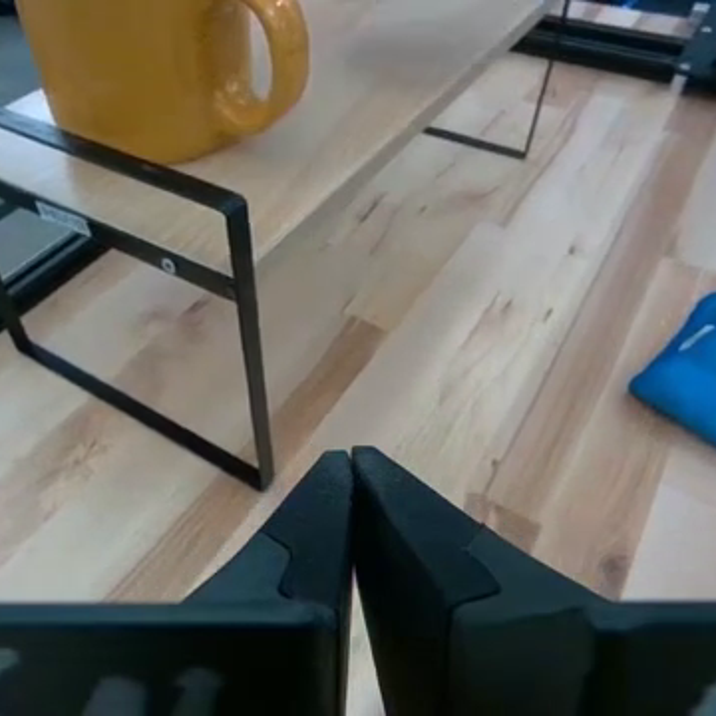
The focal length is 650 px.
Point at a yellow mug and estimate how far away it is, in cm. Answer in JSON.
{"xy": [142, 60], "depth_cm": 25.9}
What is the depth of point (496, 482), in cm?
35.2
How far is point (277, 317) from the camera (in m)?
0.445
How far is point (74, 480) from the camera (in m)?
0.362
